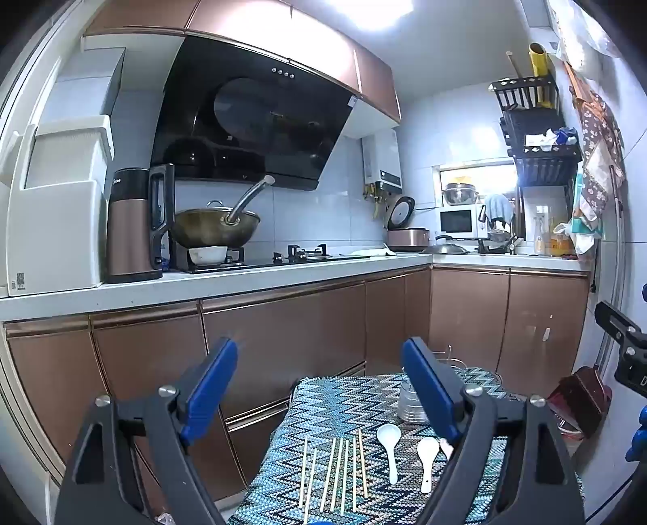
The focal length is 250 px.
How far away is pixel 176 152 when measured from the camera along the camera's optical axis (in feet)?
2.522

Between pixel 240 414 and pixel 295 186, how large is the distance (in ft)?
3.673

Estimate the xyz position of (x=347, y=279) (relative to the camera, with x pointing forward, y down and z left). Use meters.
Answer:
(0.804, 0.025, -0.087)

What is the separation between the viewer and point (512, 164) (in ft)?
4.125

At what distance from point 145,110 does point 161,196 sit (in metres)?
0.752

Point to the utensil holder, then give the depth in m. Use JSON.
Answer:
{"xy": [411, 404], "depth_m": 0.453}

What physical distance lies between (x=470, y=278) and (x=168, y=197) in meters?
1.291

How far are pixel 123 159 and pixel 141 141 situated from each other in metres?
0.115

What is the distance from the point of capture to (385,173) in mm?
1665

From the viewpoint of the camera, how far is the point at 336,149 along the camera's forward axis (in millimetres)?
1534

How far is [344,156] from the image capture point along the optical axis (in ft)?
5.196

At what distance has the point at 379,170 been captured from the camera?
1618mm

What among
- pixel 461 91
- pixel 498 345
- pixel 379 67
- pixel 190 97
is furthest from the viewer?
pixel 461 91

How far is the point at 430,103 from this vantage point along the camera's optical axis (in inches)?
62.57

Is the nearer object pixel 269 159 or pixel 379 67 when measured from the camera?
pixel 269 159

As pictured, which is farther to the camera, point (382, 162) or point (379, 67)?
point (382, 162)

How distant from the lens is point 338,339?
79.4cm

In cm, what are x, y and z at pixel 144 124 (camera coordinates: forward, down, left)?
(75.2, -66.0, 78.3)
